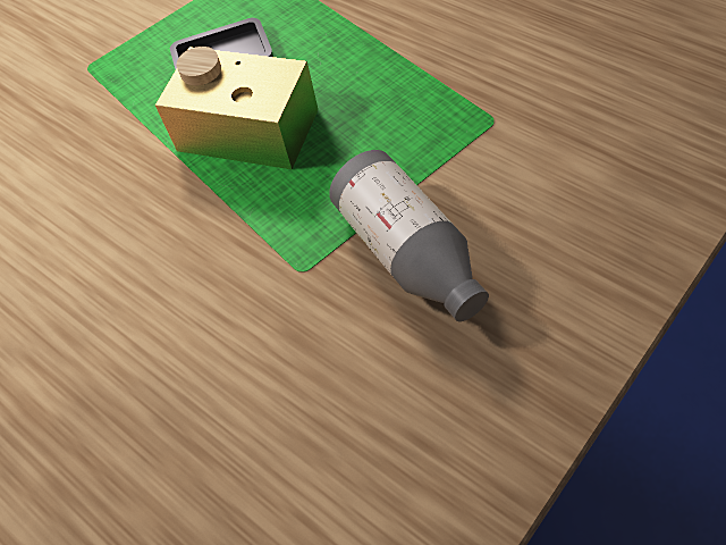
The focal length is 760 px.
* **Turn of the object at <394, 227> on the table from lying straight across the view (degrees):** 57
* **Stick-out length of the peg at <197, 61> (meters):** 0.011
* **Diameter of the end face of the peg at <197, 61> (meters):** 0.037
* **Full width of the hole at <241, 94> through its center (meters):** 0.019
